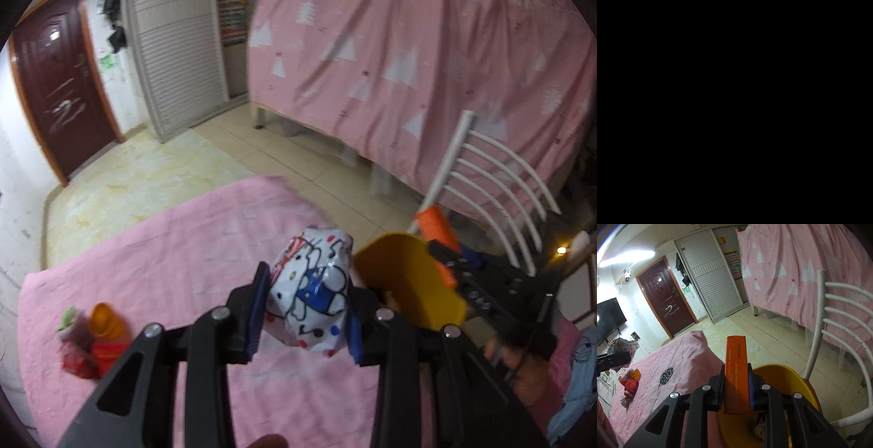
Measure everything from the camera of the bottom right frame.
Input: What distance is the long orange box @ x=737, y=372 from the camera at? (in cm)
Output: 10.1 centimetres
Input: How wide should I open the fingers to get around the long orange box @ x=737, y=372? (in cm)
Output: 2.2 centimetres
